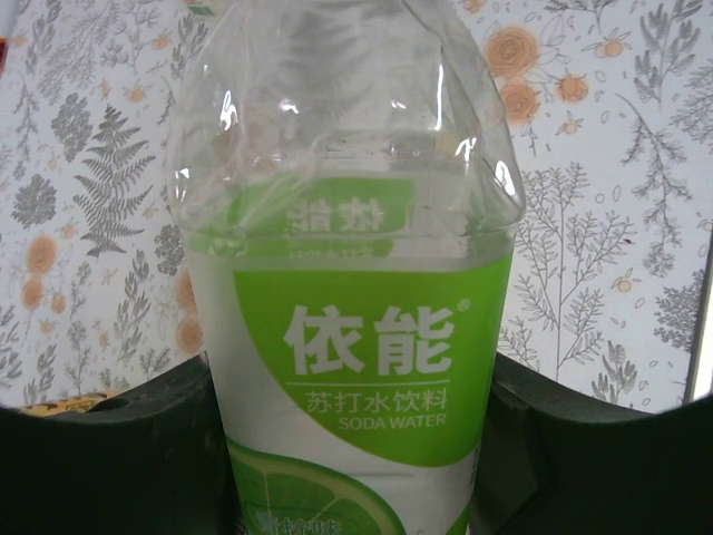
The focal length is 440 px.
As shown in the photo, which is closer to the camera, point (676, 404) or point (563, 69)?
point (676, 404)

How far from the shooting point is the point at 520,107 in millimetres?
326

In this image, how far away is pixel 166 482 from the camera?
6.5cm

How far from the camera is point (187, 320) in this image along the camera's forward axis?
0.390 m

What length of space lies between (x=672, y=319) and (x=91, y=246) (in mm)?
496

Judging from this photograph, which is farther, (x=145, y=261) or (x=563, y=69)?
(x=145, y=261)

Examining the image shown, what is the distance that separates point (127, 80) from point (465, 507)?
497mm

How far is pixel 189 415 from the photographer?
74 millimetres

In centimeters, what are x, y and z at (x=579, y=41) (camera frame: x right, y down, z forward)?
(16.8, -16.7, 31.9)

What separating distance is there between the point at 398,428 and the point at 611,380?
0.906 ft

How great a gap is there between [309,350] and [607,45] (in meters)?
0.357

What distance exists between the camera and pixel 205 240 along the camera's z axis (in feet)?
0.220

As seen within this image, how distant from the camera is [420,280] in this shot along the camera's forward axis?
0.064 meters

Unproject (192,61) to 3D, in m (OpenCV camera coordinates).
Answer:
(-0.156, -0.201, 0.421)

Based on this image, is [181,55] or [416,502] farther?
[181,55]

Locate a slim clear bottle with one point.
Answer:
(351, 279)

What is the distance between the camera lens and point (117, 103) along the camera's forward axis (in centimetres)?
44.4

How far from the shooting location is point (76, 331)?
42.6 cm
